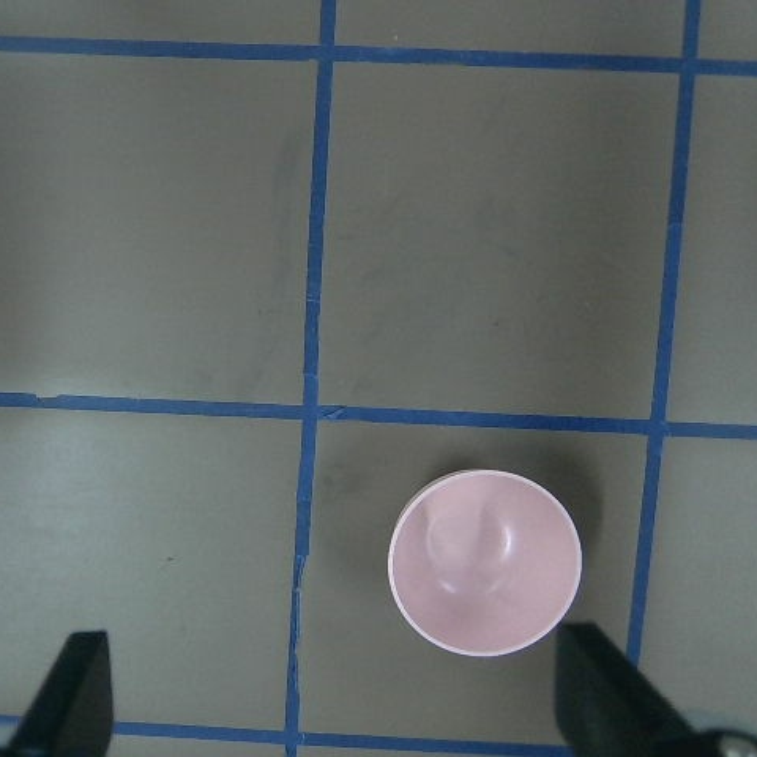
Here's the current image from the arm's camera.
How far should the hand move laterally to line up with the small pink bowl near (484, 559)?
Right by 13.1 cm.
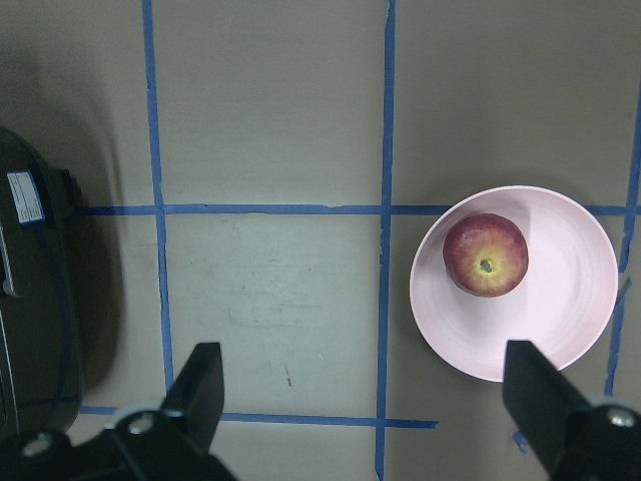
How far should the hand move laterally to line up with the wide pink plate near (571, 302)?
Right by 22.7 cm.
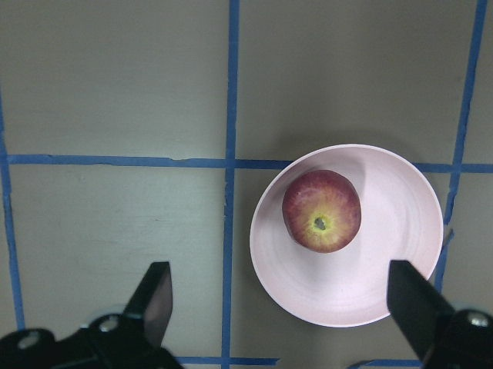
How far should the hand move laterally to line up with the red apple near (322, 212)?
Right by 4.6 cm.
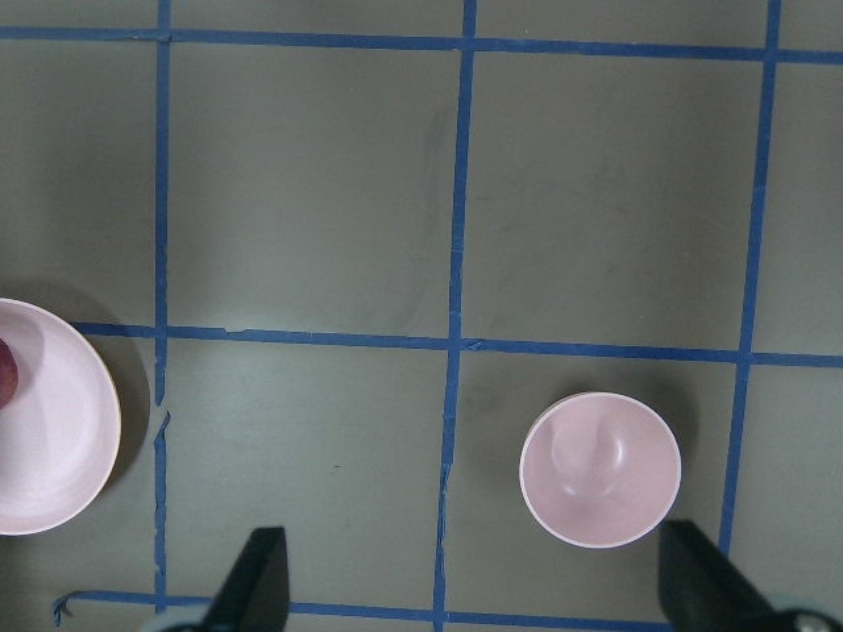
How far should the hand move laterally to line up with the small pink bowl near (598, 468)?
Right by 13.0 cm.
